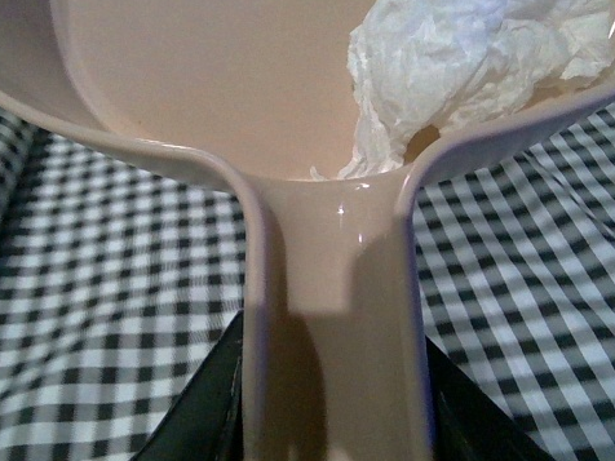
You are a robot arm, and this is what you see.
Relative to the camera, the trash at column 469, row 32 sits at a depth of 5.1 inches.
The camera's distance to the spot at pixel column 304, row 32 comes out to 6.8 inches.
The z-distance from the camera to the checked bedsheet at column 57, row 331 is 12.6 inches.
